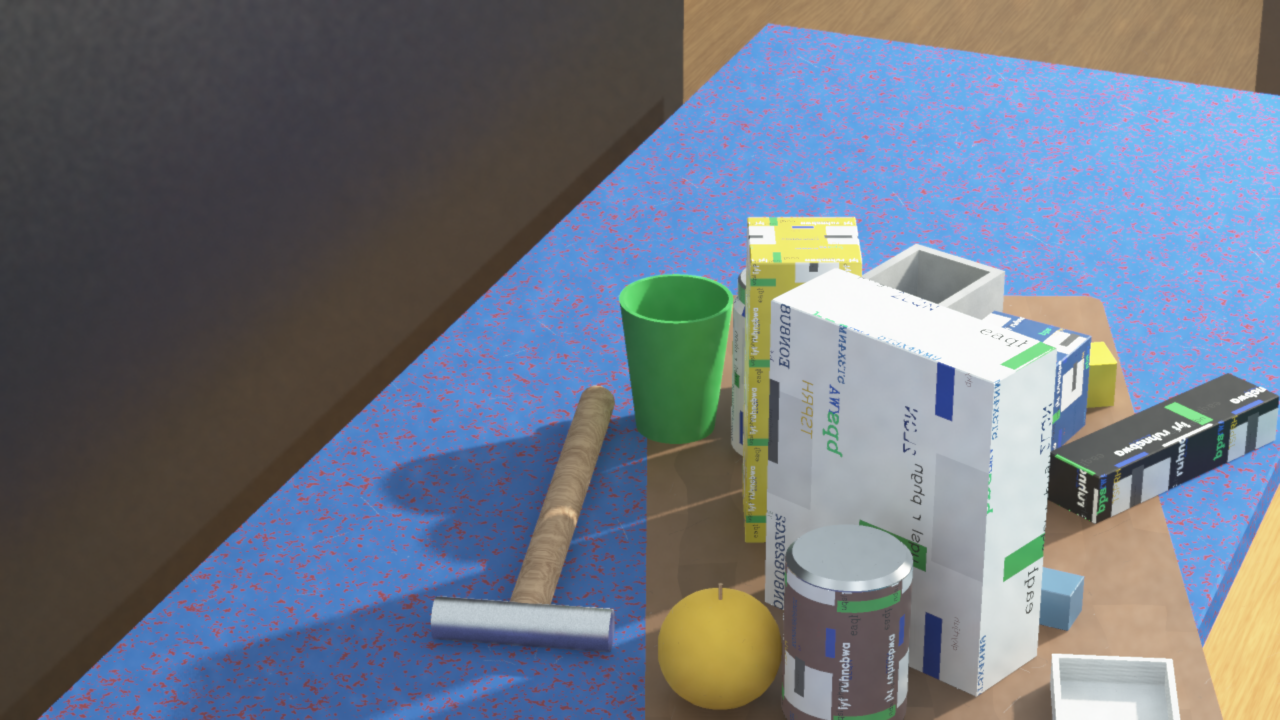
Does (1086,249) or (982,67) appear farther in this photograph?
(982,67)

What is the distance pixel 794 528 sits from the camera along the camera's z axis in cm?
195.8

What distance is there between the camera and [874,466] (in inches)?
74.54

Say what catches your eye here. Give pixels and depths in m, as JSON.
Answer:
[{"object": "hammer", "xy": [544, 559], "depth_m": 1.998}]

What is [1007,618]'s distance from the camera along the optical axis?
1900 millimetres

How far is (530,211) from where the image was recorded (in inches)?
106.28

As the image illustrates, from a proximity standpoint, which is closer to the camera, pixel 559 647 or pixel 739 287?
pixel 559 647

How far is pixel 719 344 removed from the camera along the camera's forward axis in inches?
85.14

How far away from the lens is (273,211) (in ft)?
7.383

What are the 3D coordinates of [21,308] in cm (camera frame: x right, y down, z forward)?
(-38.1, -3.2, 195.4)

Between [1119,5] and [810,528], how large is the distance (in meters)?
3.431

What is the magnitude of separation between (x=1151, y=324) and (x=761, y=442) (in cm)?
45.2

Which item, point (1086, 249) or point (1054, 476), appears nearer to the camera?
point (1054, 476)

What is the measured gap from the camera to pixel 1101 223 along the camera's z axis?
252.4 cm

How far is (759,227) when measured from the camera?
6.644 feet

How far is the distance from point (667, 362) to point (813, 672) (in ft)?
1.222

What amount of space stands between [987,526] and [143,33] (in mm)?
633

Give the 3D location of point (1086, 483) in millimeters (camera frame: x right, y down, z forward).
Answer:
(293, 81, 2084)
